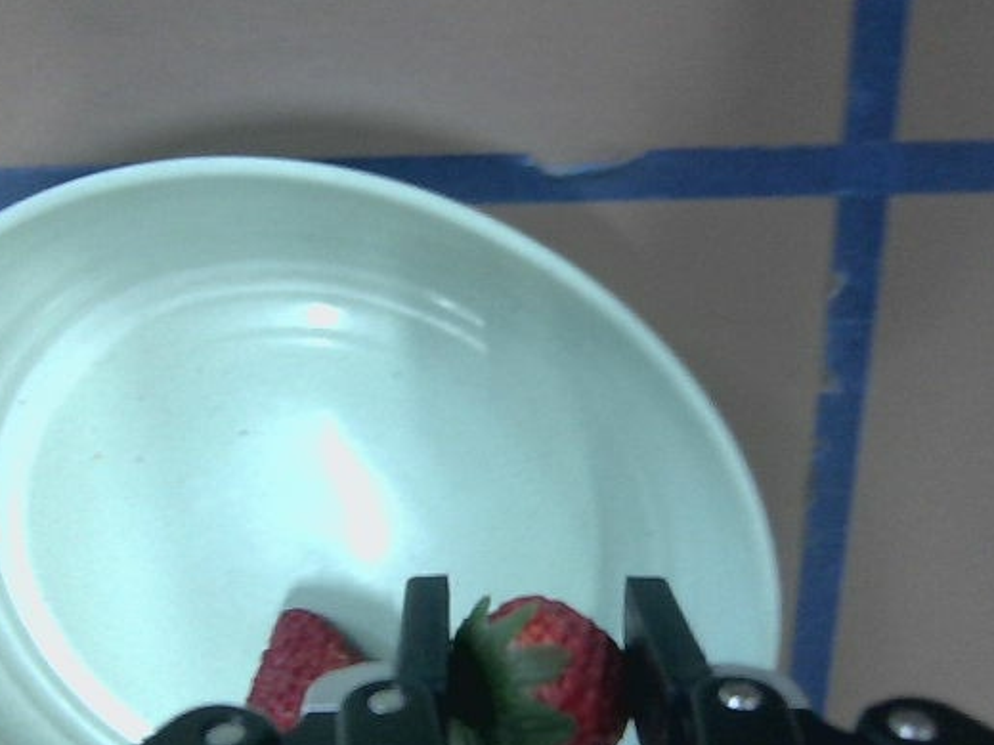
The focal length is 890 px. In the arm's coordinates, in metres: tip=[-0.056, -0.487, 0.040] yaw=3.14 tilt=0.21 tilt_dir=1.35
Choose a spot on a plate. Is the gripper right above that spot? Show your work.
Plate: pixel (195, 396)
Where the gripper would land: (540, 633)
Error right in the image ≈ -0.073 m
Error up in the image ≈ 0.029 m
Image right, in the arm's axes = (cos(yaw), sin(yaw)) = (cos(3.14), sin(3.14)) = (-1.000, 0.002)
Image up, in the arm's axes = (-sin(yaw), cos(yaw)) = (-0.002, -1.000)
Move = error right × image right + error up × image up = -0.073 × (-1.000, 0.002) + 0.029 × (-0.002, -1.000) = (0.073, -0.029) m
Target = tip + move = (-0.056, -0.487) + (0.073, -0.029) = (0.017, -0.516) m
Distance to move = √(0.073² + (-0.029)²) = 0.079 m
Lined up (within 0.02 m)? 0.079 ≥ 0.02, so no
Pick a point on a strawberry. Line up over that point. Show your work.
Strawberry: pixel (310, 648)
Where the gripper would land: (540, 633)
Error right in the image ≈ -0.051 m
Error up in the image ≈ -0.027 m
Image right, in the arm's axes = (cos(yaw), sin(yaw)) = (cos(3.14), sin(3.14)) = (-1.000, 0.002)
Image up, in the arm's axes = (-sin(yaw), cos(yaw)) = (-0.002, -1.000)
Move = error right × image right + error up × image up = -0.051 × (-1.000, 0.002) + (-0.027) × (-0.002, -1.000) = (0.051, 0.027) m
Target = tip + move = (-0.056, -0.487) + (0.051, 0.027) = (-0.005, -0.460) m
Distance to move = √(0.051² + 0.027²) = 0.058 m
Lined up to begin with (within 0.02 m)? 0.058 ≥ 0.02, so no
